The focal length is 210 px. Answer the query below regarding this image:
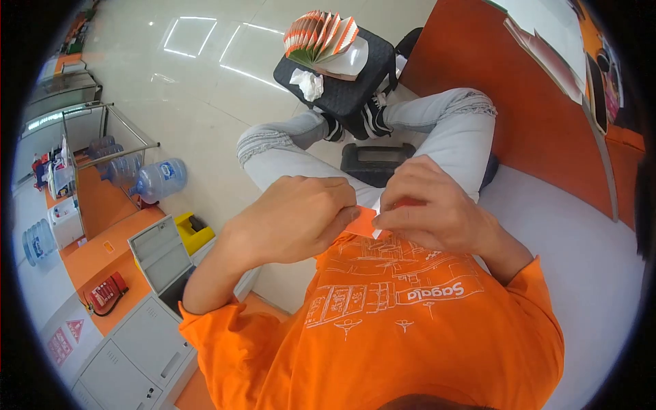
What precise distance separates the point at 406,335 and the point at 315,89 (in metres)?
0.57

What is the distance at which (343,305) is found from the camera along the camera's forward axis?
0.24 metres

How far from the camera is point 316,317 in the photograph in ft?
0.76

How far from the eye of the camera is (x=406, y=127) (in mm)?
636

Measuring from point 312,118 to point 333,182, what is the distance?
0.54 meters

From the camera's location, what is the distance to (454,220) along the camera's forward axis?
0.534 feet

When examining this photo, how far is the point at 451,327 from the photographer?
166 millimetres

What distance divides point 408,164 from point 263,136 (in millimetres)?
375

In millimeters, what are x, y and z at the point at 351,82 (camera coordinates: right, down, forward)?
(52, -340, 499)

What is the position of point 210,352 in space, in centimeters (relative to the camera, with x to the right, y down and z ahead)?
(-15.3, 18.1, 18.0)

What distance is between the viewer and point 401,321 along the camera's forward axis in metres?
0.20

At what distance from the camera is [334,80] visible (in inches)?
19.89

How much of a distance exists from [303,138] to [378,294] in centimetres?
50.2

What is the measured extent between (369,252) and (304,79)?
46.3cm

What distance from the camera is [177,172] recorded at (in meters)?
1.13

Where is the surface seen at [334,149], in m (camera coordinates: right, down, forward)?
(0.007, -0.291, 1.032)

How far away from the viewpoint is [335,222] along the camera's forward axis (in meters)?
0.21
